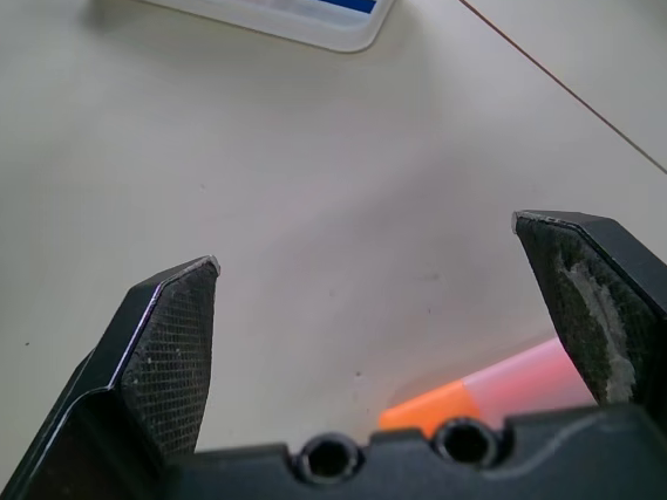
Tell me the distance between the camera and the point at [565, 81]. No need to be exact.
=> approx. 28 cm
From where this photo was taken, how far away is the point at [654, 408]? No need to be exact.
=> approx. 6 cm
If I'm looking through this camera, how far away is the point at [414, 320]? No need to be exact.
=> approx. 20 cm
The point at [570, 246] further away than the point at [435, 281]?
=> no
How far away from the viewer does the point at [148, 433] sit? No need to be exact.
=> approx. 6 cm
